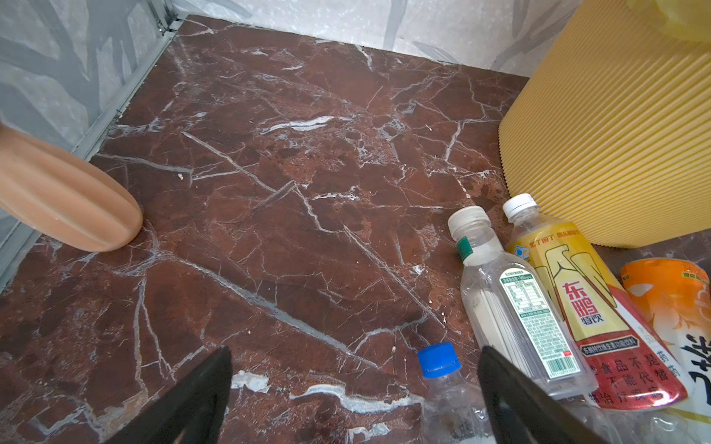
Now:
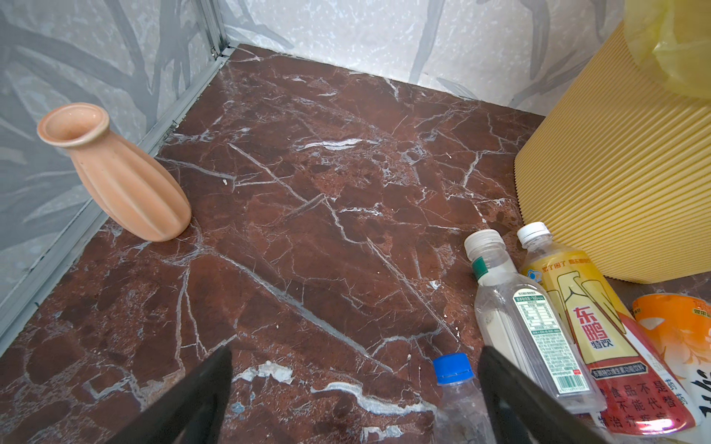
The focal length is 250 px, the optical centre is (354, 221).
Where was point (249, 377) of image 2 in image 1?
hidden
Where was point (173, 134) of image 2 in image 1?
[117, 126]
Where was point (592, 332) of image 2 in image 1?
[582, 308]
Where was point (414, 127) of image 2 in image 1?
[391, 99]
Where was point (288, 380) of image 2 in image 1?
[264, 388]
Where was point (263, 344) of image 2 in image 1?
[234, 353]
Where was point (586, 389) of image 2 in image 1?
[577, 370]
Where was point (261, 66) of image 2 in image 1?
[215, 39]
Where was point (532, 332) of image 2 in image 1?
[520, 315]
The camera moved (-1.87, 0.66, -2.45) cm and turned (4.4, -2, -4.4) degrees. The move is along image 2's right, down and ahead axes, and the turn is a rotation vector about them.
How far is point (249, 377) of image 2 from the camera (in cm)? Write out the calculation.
In image 1: hidden, so can't triangulate
Depth by eye ~ 22.1 cm
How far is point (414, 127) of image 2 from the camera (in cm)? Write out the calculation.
In image 1: (391, 99)
Lens distortion: small, but non-square pixels can throw off triangulation
Depth by eye ~ 41.1 cm
